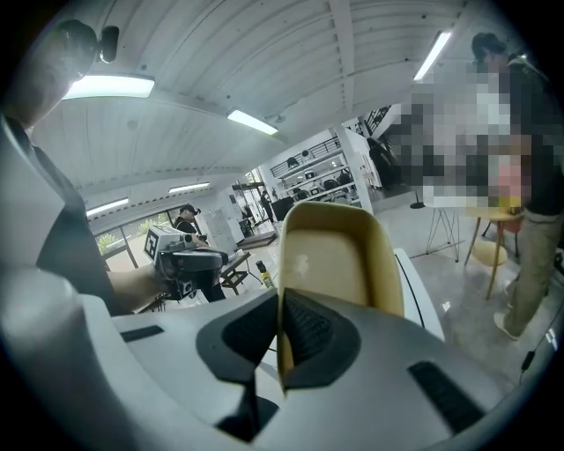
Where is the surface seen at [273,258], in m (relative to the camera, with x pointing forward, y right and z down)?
(3.199, -0.175, 0.922)

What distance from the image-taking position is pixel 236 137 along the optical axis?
249.9 cm

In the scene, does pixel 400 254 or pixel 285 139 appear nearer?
pixel 400 254

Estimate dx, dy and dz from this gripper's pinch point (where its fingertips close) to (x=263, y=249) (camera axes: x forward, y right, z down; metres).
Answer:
(4.018, -0.553, 0.850)

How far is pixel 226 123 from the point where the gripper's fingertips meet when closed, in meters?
2.70

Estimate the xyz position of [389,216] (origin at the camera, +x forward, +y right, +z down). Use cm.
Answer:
(253.9, 248.1, -11.5)

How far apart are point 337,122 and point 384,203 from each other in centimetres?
244.7

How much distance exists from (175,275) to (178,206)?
5.34 metres

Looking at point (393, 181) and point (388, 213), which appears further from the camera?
point (393, 181)

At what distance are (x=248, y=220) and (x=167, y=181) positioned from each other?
140.09 inches

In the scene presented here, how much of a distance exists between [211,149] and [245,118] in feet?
4.39

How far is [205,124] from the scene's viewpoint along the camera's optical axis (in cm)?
169.9

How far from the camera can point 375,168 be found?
13.567ft

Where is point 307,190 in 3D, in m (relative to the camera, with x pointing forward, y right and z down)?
(3.440, 0.727, -0.817)

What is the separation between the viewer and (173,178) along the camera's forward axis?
248.1 cm

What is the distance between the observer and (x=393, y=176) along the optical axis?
396.9cm

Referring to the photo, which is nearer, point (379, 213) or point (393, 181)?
point (379, 213)

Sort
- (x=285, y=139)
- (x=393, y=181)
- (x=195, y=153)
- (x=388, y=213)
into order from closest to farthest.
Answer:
(x=195, y=153) < (x=388, y=213) < (x=285, y=139) < (x=393, y=181)

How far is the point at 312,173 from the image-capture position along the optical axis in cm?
326.0

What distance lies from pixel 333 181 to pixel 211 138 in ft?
9.45

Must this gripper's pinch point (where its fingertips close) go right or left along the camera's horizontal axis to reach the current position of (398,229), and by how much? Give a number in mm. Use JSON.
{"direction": "right", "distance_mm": 2125}

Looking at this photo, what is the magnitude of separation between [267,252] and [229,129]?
3.16 metres

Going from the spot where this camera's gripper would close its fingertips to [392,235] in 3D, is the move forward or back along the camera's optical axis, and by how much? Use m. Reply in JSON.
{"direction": "forward", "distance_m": 1.772}

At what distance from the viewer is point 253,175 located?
237.71 inches

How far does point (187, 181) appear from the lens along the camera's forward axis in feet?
10.92

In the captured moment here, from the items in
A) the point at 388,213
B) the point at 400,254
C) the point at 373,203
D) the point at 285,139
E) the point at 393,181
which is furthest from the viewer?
the point at 393,181

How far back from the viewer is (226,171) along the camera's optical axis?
3.83 m
